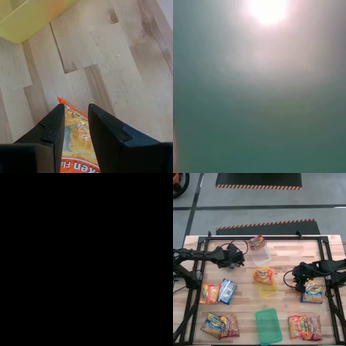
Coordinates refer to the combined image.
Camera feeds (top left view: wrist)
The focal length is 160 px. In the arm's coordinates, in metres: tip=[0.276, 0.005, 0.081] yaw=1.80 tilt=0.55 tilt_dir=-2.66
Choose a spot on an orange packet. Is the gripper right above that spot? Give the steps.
Orange packet: pixel (78, 137)
Where the gripper would land: (83, 113)
Gap right in the picture ≈ -0.005 m
Gap up in the picture ≈ -0.023 m
Picture right, in the arm's axes = (cos(yaw), sin(yaw)) = (cos(1.80), sin(1.80)) = (-0.227, 0.974)
Picture up, in the arm's axes = (-sin(yaw), cos(yaw)) = (-0.974, -0.227)
Move = gap right × picture right + gap up × picture up = -0.005 × (-0.227, 0.974) + (-0.023) × (-0.974, -0.227) = (0.024, 0.000) m
New position = tip + move = (0.276, 0.005) + (0.024, 0.000) = (0.300, 0.005) m
Distance to move = √(0.024² + 0.000²) = 0.024 m
Lined up (within 0.02 m)? 0.024 ≥ 0.02, so no
